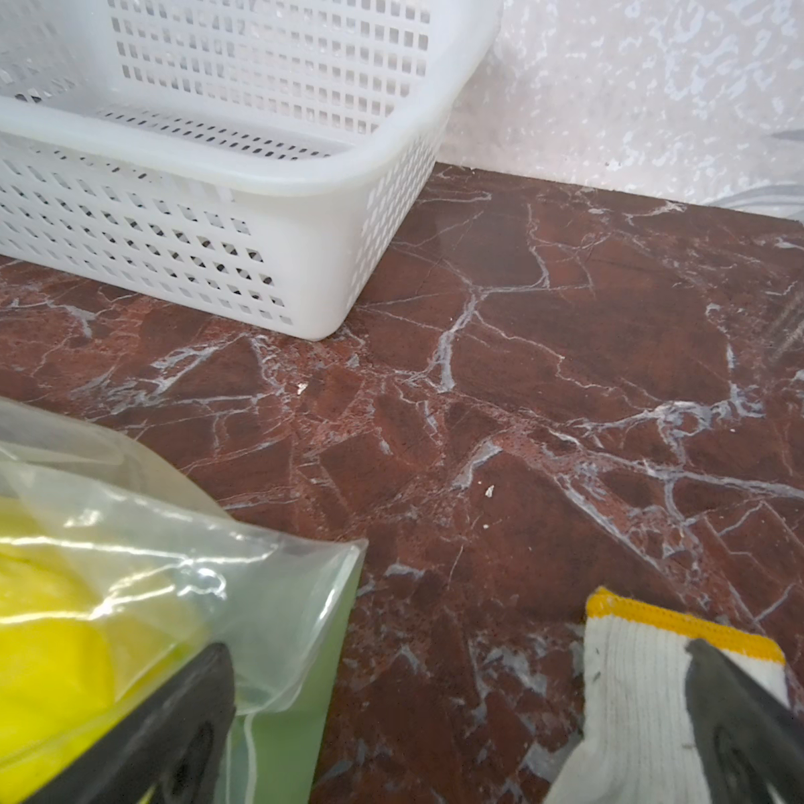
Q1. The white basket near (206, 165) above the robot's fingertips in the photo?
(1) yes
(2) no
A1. 1

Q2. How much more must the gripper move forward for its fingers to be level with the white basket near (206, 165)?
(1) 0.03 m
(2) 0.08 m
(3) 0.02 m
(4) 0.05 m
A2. 2

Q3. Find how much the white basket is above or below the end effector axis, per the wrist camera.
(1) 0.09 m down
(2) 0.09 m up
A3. 2

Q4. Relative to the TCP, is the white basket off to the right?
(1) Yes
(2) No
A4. 2

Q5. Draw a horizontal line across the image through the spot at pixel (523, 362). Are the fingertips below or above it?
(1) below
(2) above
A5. 1

